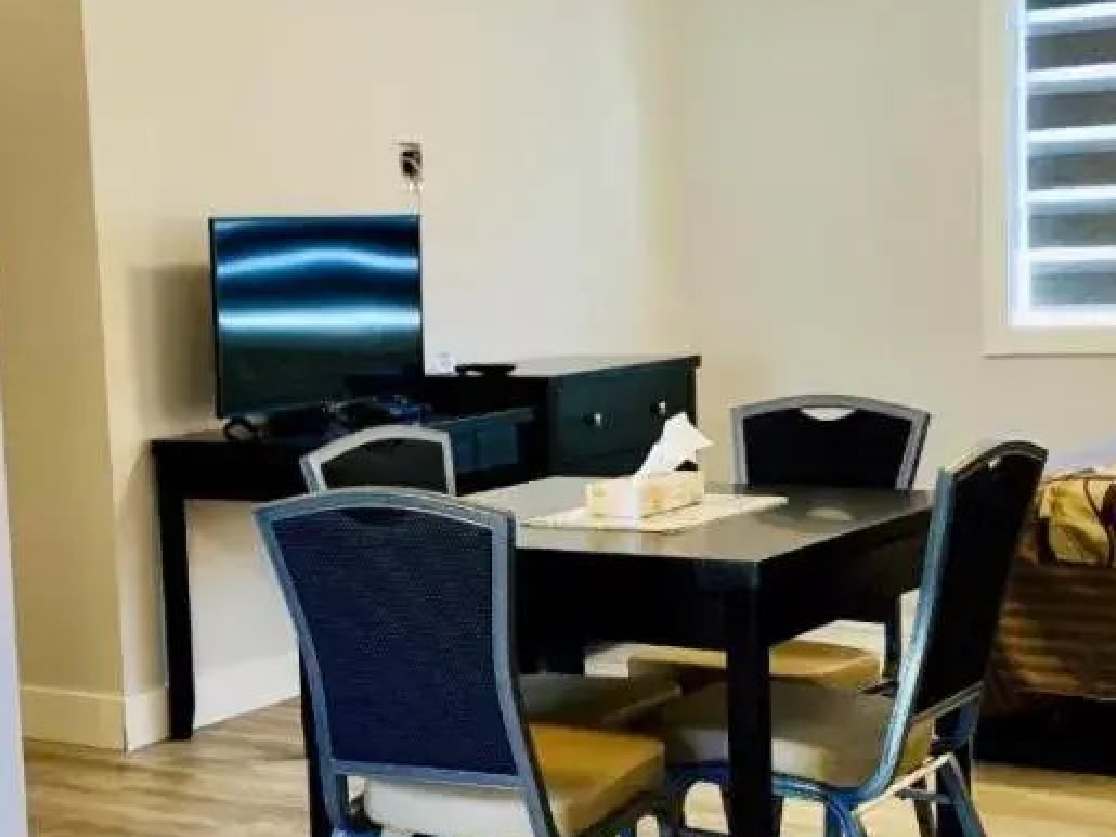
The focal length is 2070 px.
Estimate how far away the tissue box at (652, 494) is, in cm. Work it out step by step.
Endpoints: (586, 507), (704, 485)
True size ≈ 20.0 cm
Size in the image = √((704 - 586)² + (507 - 485)²) = 120 px
Depth = focal length · true size / size in the image = 2070 · 20.0 / 120 = 345.0 cm
